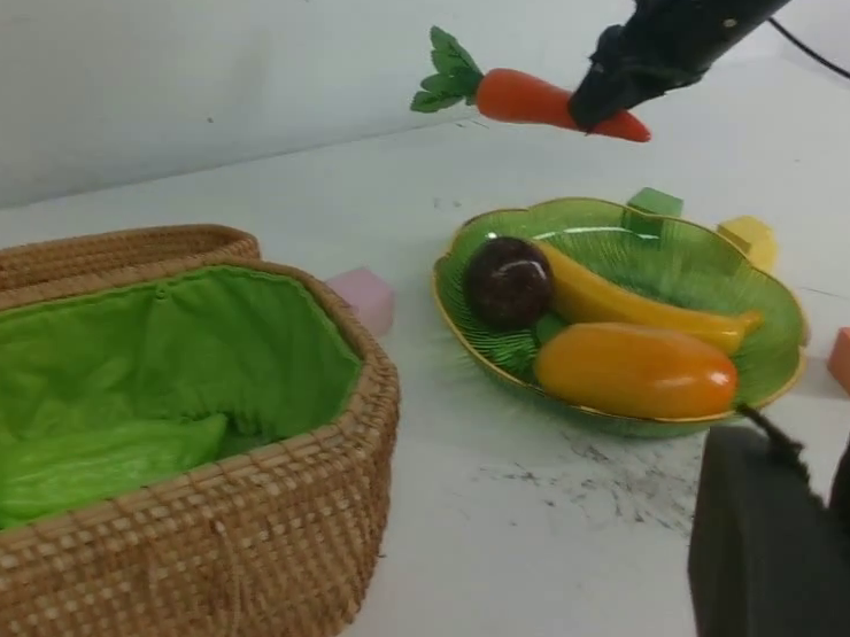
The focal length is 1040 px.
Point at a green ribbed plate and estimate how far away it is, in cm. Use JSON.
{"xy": [665, 256], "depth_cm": 76.1}
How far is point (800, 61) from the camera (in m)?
1.255
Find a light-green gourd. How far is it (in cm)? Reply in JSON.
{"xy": [53, 474], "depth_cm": 49.3}
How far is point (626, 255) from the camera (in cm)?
76.5
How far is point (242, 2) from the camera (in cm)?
82.6
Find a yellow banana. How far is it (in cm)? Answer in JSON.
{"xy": [588, 300], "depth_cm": 67.9}
